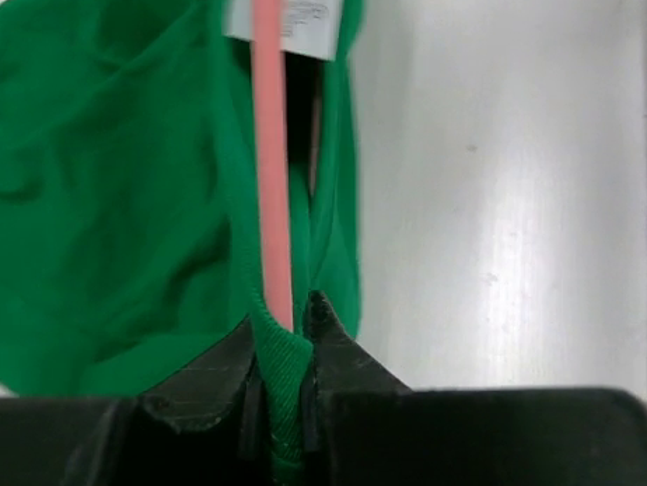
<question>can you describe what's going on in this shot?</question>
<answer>two dark gripper fingers are pinching a bunched-up piece of green fabric, with more of it spread out on the left. a pinkish-red strip runs down along the fabric, and there's a white label with some print near the top. the right side is a plain, shiny light grey surface.</answer>
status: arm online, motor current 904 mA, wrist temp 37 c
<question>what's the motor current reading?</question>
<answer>904 mA</answer>
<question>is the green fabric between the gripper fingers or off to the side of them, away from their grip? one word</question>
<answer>between</answer>
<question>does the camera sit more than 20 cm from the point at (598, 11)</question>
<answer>yes</answer>
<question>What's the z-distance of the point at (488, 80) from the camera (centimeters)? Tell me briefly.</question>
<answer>Somewhere near 36.9 cm.</answer>
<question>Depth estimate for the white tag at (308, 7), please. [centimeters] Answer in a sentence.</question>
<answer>The white tag at (308, 7) sits about 16.7 cm away.</answer>
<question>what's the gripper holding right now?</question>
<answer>a piece of green fabric</answer>
